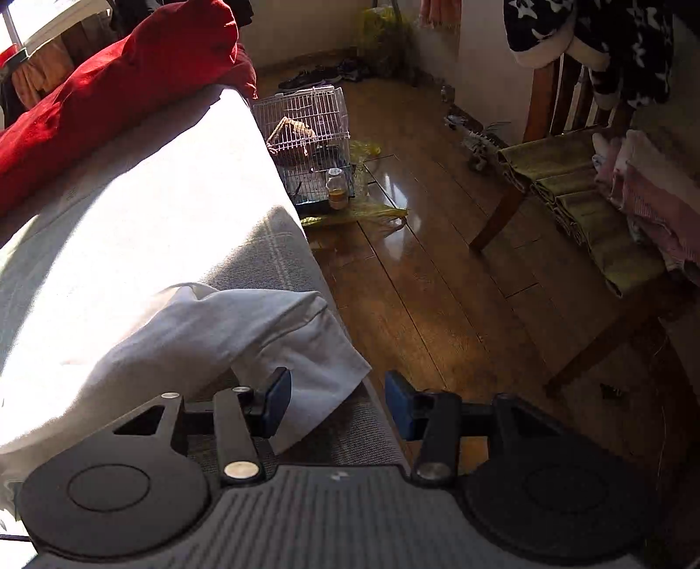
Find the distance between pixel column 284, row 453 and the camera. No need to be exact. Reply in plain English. 17 cm.
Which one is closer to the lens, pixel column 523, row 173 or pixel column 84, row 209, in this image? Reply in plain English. That would be pixel column 84, row 209.
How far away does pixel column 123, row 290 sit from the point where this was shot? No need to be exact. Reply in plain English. I'd estimate 23 cm.
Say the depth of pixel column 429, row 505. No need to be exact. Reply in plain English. 5 cm.
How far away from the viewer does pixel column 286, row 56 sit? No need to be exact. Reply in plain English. That's 170 cm.
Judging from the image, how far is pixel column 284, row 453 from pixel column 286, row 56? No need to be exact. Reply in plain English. I'd say 232 cm.
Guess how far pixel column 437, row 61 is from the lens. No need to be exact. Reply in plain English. It's 125 cm away.
